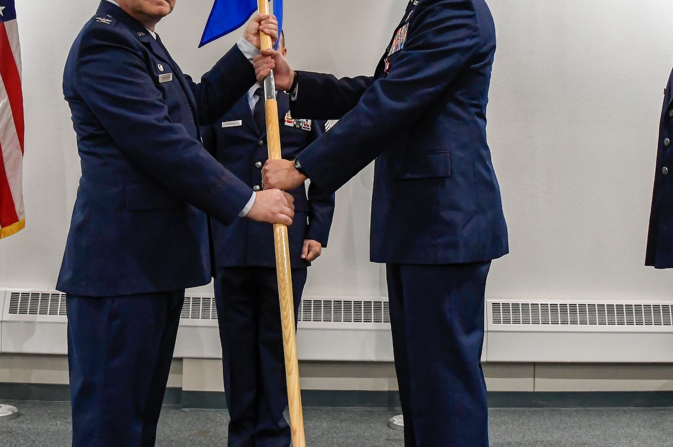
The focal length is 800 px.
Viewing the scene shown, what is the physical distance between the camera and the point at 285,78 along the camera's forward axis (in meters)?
2.25

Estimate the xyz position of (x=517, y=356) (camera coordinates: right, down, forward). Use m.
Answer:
(0.85, 0.63, 3.75)

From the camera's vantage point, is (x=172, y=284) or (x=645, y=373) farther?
(x=645, y=373)

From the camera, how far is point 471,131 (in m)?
1.92

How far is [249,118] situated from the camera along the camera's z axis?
9.78 feet

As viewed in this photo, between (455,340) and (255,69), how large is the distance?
0.94 metres

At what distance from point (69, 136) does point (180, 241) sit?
7.16ft

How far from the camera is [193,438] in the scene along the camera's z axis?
10.7 feet

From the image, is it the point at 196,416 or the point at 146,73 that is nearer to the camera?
the point at 146,73

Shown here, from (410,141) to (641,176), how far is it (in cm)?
234

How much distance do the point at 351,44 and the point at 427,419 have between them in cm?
235

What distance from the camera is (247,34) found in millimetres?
2328

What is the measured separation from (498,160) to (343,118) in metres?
2.09

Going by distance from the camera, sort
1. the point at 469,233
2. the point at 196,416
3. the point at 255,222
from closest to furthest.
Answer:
the point at 469,233, the point at 255,222, the point at 196,416

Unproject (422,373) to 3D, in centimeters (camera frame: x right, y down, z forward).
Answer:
(21, 36, 192)

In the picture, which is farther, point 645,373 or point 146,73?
point 645,373

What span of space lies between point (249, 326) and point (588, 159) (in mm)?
1914

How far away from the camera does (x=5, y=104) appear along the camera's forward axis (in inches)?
141

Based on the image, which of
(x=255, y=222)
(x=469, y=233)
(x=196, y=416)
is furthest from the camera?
(x=196, y=416)

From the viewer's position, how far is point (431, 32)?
6.14 feet

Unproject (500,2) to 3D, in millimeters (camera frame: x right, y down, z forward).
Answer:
(808, -1090, 3853)

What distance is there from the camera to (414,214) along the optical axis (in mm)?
1910

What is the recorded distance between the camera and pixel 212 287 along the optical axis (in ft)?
12.4
